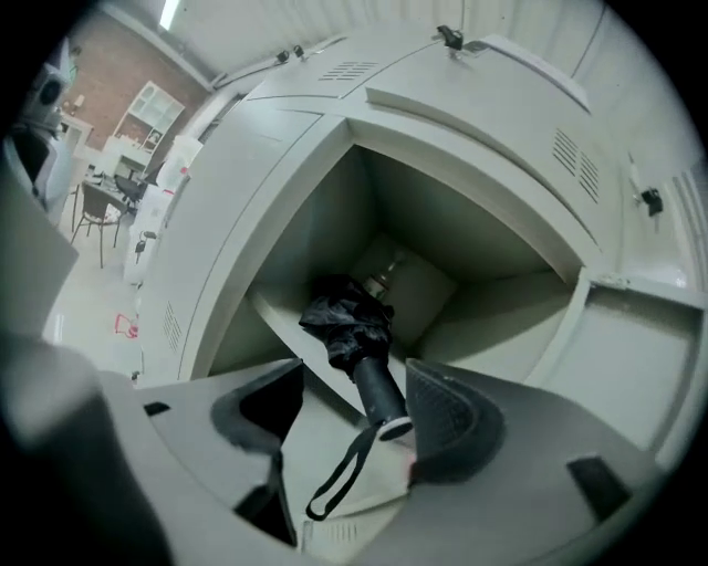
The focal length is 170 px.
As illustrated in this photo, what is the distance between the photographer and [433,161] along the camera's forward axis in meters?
0.110

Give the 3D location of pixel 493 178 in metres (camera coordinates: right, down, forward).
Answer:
(0.099, -0.072, 0.087)

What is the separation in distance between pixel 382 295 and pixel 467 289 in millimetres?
216

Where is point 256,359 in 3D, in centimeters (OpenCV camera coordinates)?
(-19.8, 16.2, 29.3)

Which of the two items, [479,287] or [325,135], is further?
[479,287]

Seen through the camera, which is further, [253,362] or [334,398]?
[334,398]

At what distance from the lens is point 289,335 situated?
0.175 m

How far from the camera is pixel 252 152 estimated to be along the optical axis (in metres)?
0.147

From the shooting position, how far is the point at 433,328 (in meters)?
0.402

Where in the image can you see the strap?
(333,488)

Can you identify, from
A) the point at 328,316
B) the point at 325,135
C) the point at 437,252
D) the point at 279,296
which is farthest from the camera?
the point at 437,252

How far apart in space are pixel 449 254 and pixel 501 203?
0.240 metres

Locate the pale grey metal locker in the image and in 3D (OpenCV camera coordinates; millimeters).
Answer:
(487, 249), at (194, -45, 203)

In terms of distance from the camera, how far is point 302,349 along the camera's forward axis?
16.8 cm

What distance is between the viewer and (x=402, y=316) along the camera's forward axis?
1.514 feet

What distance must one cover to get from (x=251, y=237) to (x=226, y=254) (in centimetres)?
3.6

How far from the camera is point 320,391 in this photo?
386 millimetres

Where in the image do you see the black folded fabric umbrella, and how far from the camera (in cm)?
[352, 333], 15.8 cm

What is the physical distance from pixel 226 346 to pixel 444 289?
509mm

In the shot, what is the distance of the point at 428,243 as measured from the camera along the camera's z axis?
0.347 m
